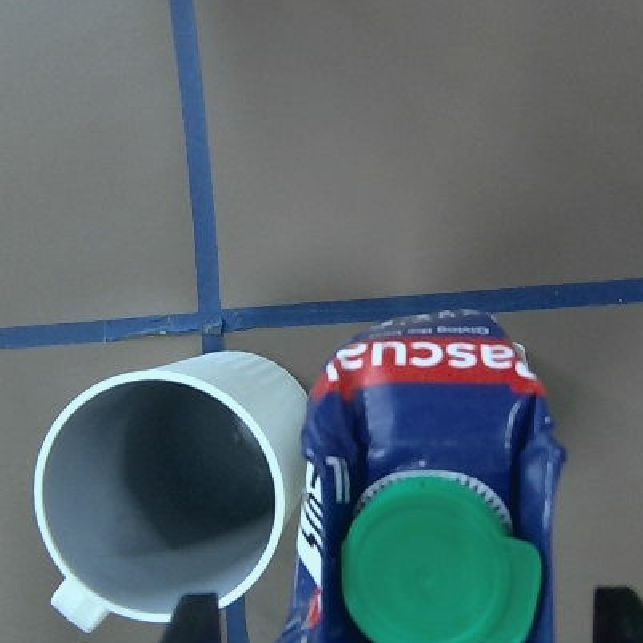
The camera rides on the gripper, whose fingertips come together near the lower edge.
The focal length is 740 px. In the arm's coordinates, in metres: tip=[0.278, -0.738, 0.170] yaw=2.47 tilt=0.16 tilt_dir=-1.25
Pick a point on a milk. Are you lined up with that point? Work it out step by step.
Milk: pixel (432, 525)
Going straight down, the gripper lands at: (403, 618)
Gap right in the picture ~ 0.008 m
Gap up in the picture ~ 0.027 m
Picture right, in the arm's axes = (cos(yaw), sin(yaw)) = (cos(2.47), sin(2.47)) = (-0.783, 0.622)
Picture up, in the arm's axes = (-sin(yaw), cos(yaw)) = (-0.622, -0.783)
Move = gap right * picture right + gap up * picture up = 0.008 * (-0.783, 0.622) + 0.027 * (-0.622, -0.783) = (-0.023, -0.016) m
Target = tip + move = (0.278, -0.738) + (-0.023, -0.016) = (0.255, -0.754) m
Distance to move = sqrt((-0.023)**2 + (-0.016)**2) = 0.028 m
Lined up (within 0.02 m)? 0.028 >= 0.02, so no
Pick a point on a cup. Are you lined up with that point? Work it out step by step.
Cup: pixel (160, 504)
Going straight down, the gripper lands at: (403, 618)
Gap right in the picture ~ -0.111 m
Gap up in the picture ~ -0.009 m (measured parallel to the ground, though from here the point appears above the landing spot)
Picture right, in the arm's axes = (cos(yaw), sin(yaw)) = (cos(2.47), sin(2.47)) = (-0.783, 0.622)
Picture up, in the arm's axes = (-sin(yaw), cos(yaw)) = (-0.622, -0.783)
Move = gap right * picture right + gap up * picture up = -0.111 * (-0.783, 0.622) + (-0.009) * (-0.622, -0.783) = (0.093, -0.062) m
Target = tip + move = (0.278, -0.738) + (0.093, -0.062) = (0.371, -0.800) m
Distance to move = sqrt(0.093**2 + (-0.062)**2) = 0.112 m
Lined up (within 0.02 m)? 0.112 >= 0.02, so no
